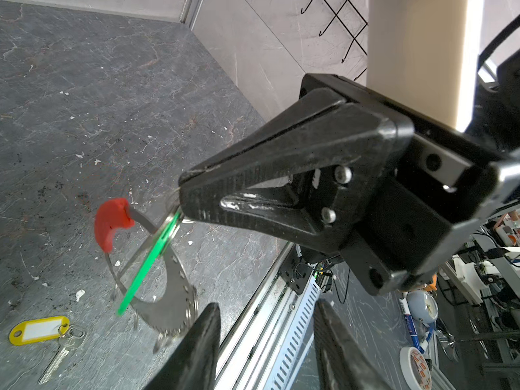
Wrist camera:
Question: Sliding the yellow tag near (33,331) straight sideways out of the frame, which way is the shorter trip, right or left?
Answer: Left

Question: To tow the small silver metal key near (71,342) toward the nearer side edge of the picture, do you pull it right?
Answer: No

